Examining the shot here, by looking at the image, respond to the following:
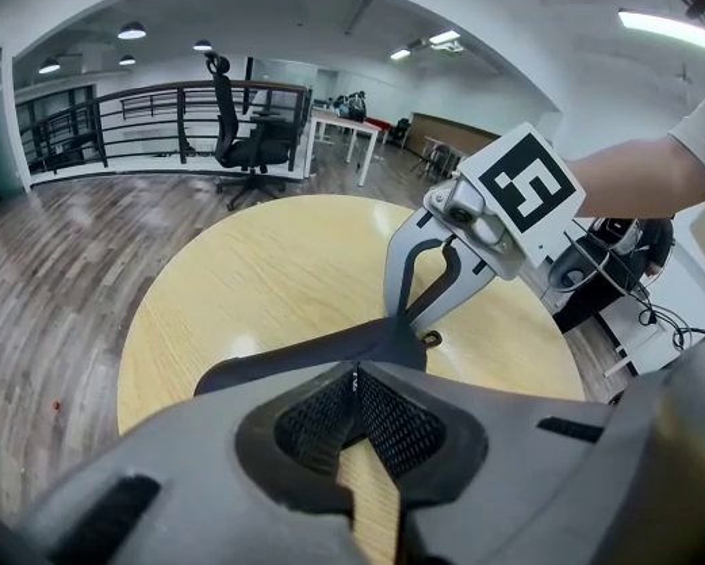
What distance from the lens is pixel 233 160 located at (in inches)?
48.80

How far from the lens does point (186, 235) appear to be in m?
1.153

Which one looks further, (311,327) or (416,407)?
(311,327)

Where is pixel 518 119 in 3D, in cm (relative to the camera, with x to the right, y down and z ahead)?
(305.4, -286.4, 238.6)

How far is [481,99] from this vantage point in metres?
2.966

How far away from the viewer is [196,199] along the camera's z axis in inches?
56.52

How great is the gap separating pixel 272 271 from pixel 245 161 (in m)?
1.542

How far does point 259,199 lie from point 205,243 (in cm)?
170.6

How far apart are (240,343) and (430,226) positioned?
7.68 inches

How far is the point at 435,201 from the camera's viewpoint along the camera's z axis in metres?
0.159

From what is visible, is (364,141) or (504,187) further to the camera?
(364,141)

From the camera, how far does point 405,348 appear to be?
14.0 centimetres

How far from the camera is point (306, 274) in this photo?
0.760ft

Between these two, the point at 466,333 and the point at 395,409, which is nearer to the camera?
the point at 395,409

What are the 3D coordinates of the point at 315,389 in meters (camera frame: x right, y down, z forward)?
(-0.015, 0.046, 0.083)

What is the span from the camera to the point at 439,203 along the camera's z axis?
0.157 meters

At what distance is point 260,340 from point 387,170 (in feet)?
13.028
